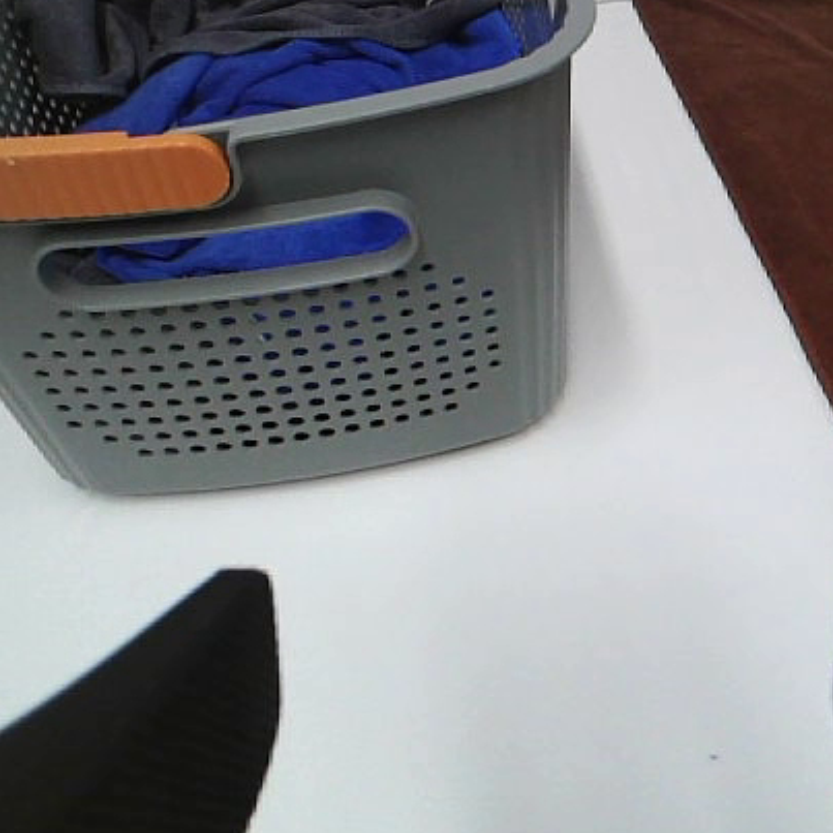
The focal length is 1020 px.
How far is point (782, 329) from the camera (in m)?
0.502
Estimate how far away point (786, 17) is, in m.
0.694
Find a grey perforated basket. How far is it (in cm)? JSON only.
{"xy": [420, 348], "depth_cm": 39.1}
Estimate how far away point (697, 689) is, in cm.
38.1
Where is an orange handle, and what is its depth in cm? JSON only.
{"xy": [75, 176], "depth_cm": 29.4}
